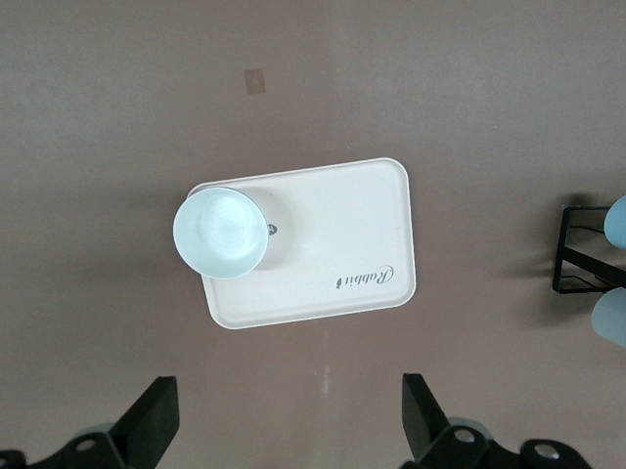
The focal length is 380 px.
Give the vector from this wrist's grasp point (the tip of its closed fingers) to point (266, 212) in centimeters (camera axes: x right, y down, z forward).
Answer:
(-5.9, -9.9, 36.6)

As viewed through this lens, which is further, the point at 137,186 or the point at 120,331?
the point at 120,331

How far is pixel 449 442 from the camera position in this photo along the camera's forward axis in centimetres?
10.2

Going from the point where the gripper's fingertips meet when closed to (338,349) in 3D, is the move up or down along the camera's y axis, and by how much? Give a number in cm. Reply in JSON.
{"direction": "down", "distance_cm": 11.0}

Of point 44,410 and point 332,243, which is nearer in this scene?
point 332,243

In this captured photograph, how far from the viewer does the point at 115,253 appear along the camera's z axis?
1.769 ft

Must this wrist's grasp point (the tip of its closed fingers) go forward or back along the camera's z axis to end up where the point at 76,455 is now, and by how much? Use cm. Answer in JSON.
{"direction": "back", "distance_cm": 6.5}

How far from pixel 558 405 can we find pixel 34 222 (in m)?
0.864

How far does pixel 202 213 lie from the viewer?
50.6cm

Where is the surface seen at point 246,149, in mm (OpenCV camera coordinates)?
(-93, -119, 508)

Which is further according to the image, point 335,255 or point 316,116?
point 335,255

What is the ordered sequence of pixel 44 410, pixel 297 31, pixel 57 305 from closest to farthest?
pixel 297 31 → pixel 57 305 → pixel 44 410

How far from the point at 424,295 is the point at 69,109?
553 millimetres

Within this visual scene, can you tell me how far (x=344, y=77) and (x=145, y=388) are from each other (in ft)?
1.813

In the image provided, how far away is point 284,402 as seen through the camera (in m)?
0.611

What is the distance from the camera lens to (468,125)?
51.0 centimetres

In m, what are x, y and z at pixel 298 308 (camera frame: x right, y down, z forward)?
(-0.026, 0.104, 0.569)

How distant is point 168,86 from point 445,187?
0.394 m

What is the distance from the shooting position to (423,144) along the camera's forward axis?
514mm

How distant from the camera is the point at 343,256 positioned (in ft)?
1.807

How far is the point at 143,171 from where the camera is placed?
20.11 inches

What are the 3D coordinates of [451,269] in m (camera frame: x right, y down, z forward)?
(0.201, 0.045, 0.563)

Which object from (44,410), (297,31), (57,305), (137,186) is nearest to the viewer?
(297,31)

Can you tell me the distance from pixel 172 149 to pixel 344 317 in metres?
0.343

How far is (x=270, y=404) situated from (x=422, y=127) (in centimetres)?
48.1

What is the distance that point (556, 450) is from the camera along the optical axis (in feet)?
0.306

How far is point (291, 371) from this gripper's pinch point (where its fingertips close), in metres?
0.459
